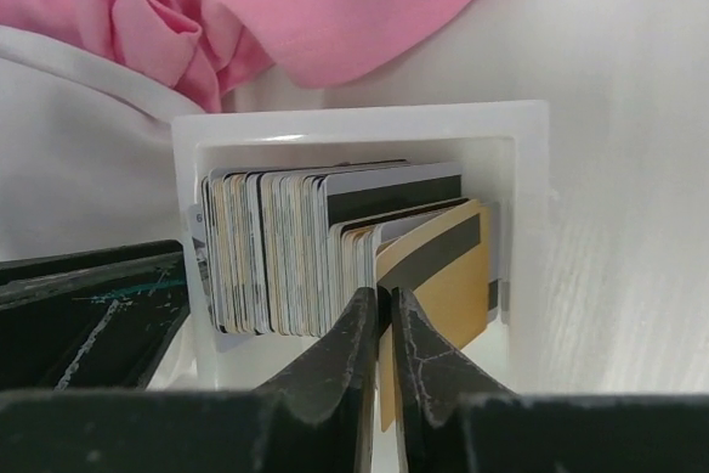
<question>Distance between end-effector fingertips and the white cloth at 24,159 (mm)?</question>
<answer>162</answer>
